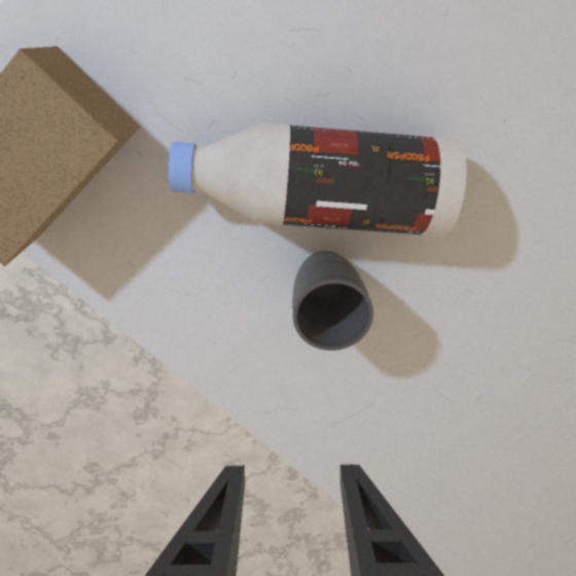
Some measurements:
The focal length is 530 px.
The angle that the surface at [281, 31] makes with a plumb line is 90°.
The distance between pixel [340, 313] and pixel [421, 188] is 11.1 centimetres.
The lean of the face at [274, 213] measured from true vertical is 55°.
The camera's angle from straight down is 26°.
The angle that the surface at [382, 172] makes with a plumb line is 65°.
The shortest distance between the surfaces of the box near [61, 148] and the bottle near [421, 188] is 2.6 centimetres.
